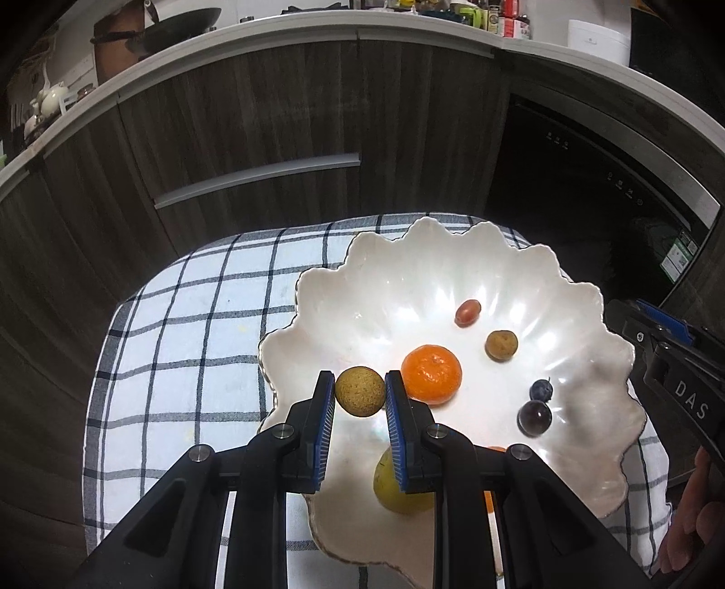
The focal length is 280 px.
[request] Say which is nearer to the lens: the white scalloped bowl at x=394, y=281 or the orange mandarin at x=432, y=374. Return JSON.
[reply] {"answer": "orange mandarin"}
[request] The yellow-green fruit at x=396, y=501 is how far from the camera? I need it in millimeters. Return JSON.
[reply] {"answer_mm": 127}
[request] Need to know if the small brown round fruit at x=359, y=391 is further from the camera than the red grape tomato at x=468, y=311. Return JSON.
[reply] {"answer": false}
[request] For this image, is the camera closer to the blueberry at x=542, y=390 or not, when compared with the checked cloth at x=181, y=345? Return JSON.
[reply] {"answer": true}
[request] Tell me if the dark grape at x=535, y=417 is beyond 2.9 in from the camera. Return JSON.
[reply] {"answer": true}
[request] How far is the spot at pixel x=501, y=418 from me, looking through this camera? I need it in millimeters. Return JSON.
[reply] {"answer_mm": 187}
